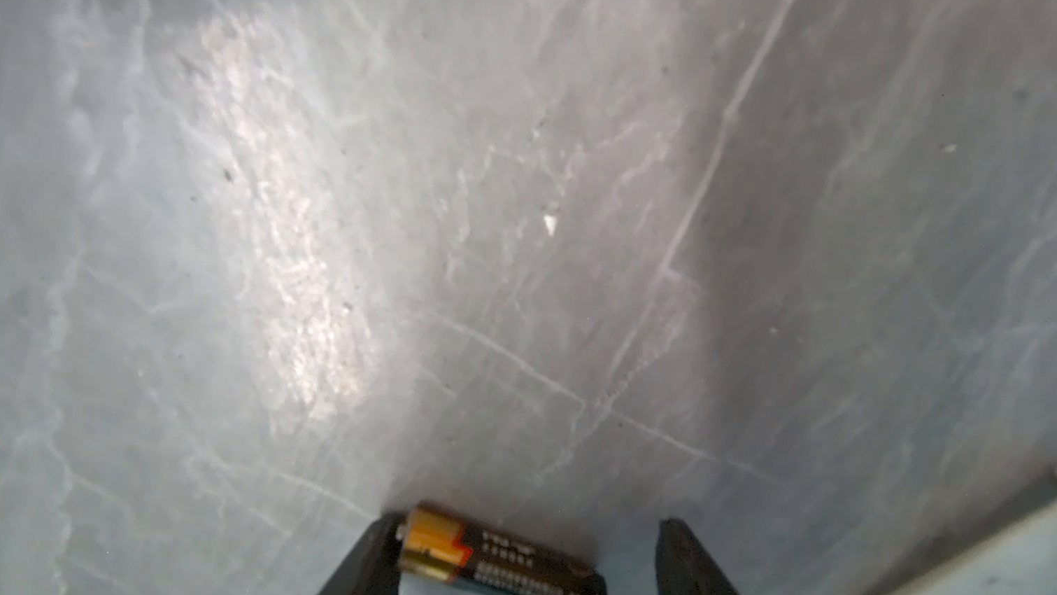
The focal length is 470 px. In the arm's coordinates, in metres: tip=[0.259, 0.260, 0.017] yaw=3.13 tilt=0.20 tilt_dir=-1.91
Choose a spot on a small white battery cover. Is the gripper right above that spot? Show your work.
Small white battery cover: at (995, 577)
Going straight down, the gripper lands at: (531, 544)
Offset right in the picture ≈ 0.098 m
Offset up in the picture ≈ -0.011 m
Picture right, in the arm's axes = (cos(yaw), sin(yaw)) = (cos(3.13), sin(3.13)) = (-1.000, 0.012)
Picture up, in the arm's axes = (-sin(yaw), cos(yaw)) = (-0.012, -1.000)
Move = offset right × picture right + offset up × picture up = 0.098 × (-1.000, 0.012) + (-0.011) × (-0.012, -1.000) = (-0.098, 0.012) m
New position = tip + move = (0.259, 0.260) + (-0.098, 0.012) = (0.161, 0.272) m
Length of the move = √((-0.098)² + 0.012²) = 0.099 m
Lined up (within 0.02 m)? 0.099 ≥ 0.02, so no
